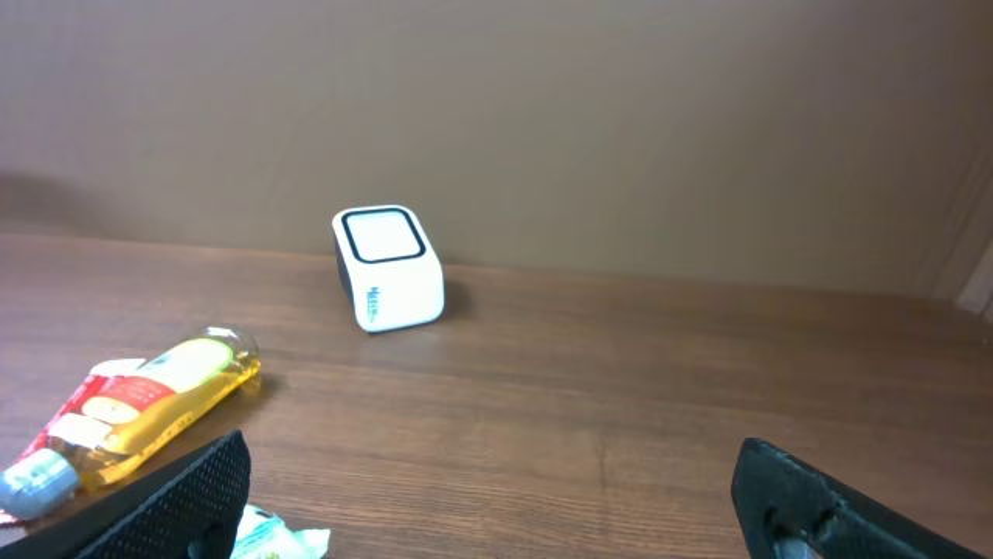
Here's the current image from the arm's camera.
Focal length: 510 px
The side offset from the fingertips to the bottle at pixel (118, 420) works out to 22.7 cm to the left.
The gripper's remaining advance to be level with the bottle at pixel (118, 420) is 16.6 cm.
